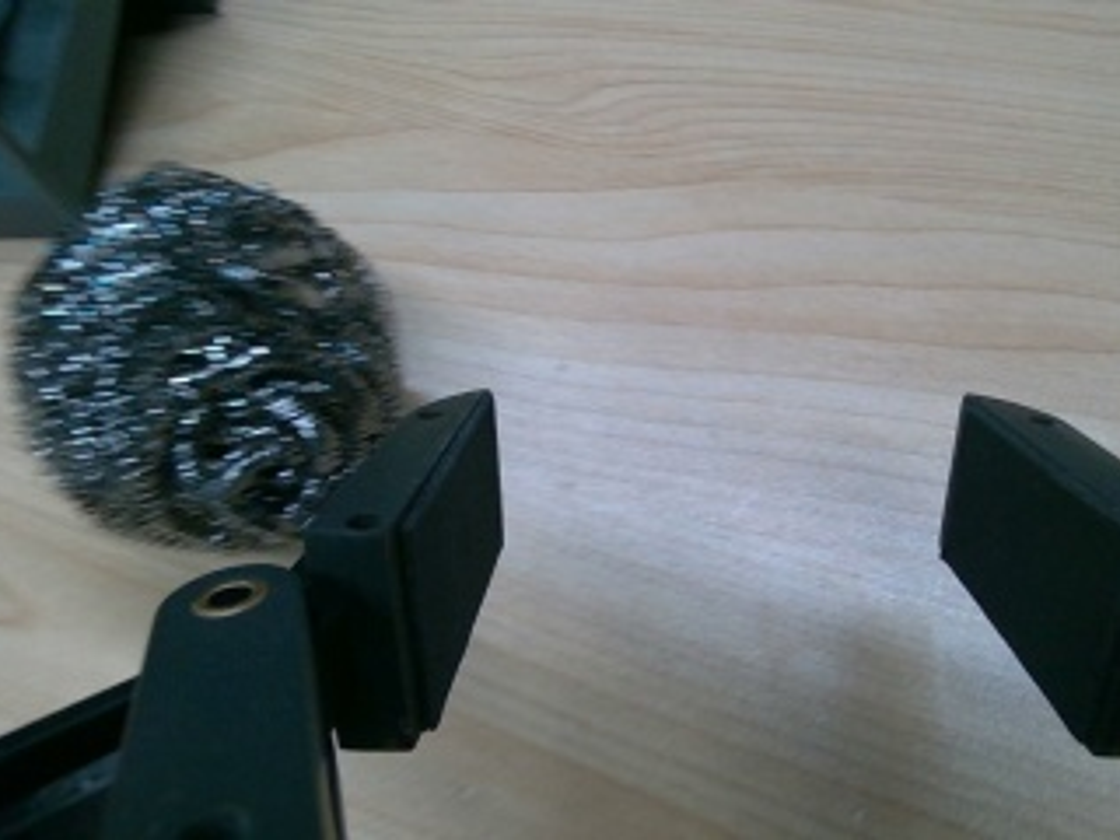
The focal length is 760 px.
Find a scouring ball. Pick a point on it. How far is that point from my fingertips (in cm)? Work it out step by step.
Where the fingertips would meet: at (720, 464), depth ≈ 11.2 cm
Scouring ball: at (204, 369), depth ≈ 10.6 cm
Ahead = object depth − fingertip depth = 10.6 − 11.2 = -0.6 cm
Right of the fingertips ≈ -7.3 cm
Down from the fingertips ≈ -1.4 cm
Straight-line distance = √(ahead² + right² + down²) = √((-0.6)² + (-7.3)² + (-1.4)²) = 7.5 cm
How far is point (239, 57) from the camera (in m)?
0.214
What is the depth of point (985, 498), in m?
0.091
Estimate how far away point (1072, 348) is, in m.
0.151
